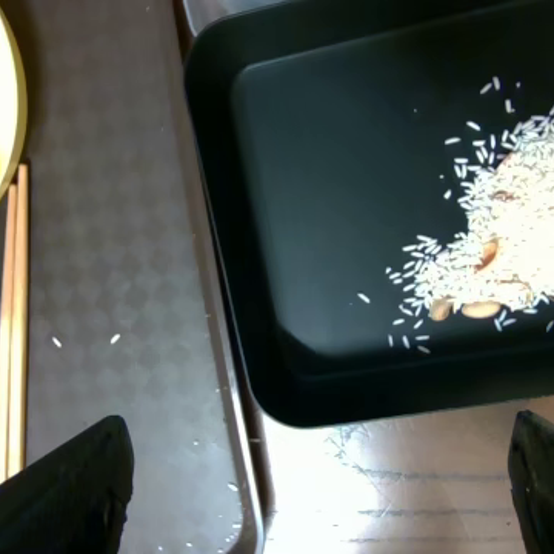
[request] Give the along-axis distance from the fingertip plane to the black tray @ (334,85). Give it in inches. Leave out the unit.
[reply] 7.5
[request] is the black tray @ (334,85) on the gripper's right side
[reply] yes
